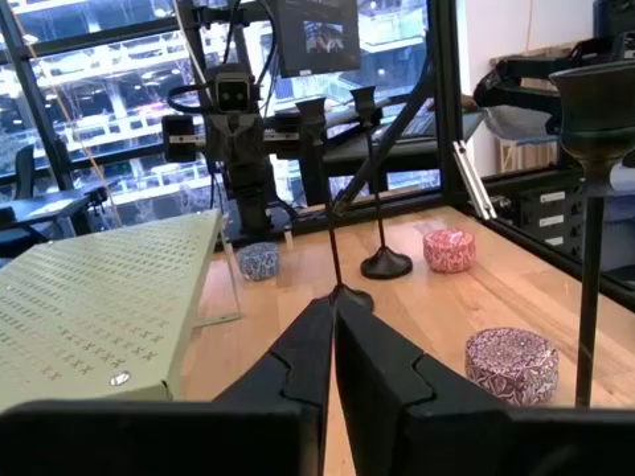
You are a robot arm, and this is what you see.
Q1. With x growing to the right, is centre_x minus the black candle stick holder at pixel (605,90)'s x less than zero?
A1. Yes

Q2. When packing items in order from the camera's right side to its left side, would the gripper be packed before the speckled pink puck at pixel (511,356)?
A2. No

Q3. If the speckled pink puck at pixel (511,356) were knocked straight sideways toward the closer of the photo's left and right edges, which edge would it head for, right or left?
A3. Right

